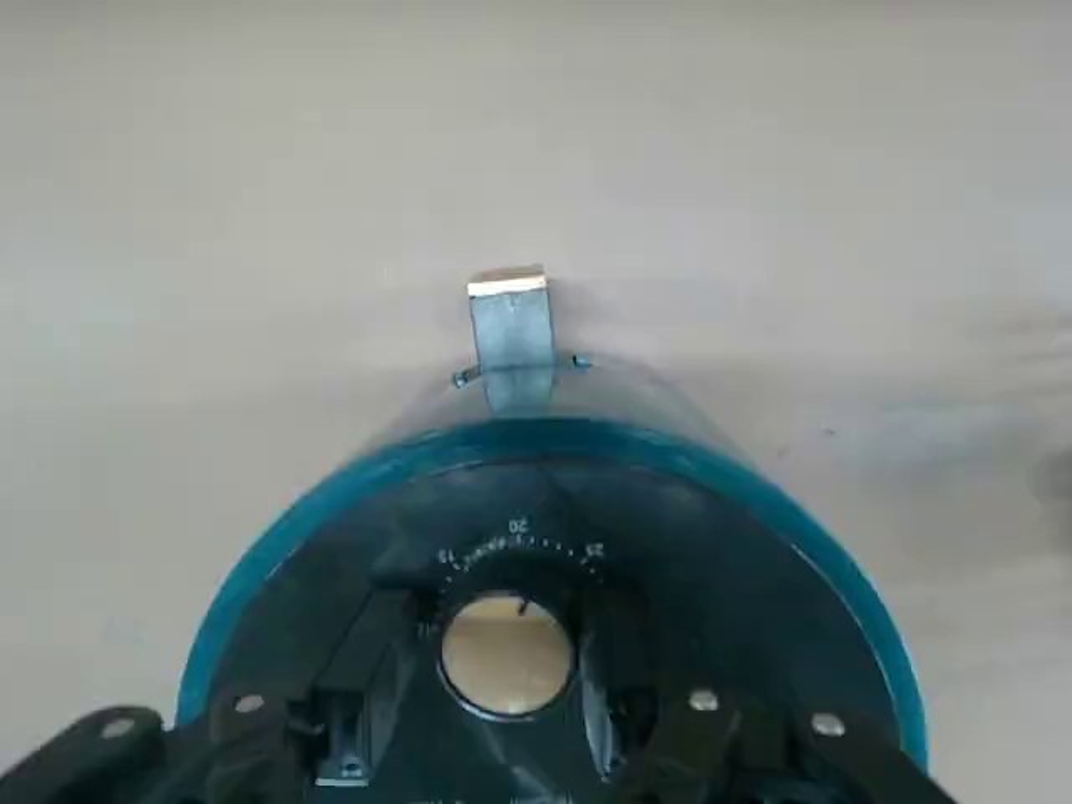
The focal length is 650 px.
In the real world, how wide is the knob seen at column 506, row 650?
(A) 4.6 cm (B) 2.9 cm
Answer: (B) 2.9 cm
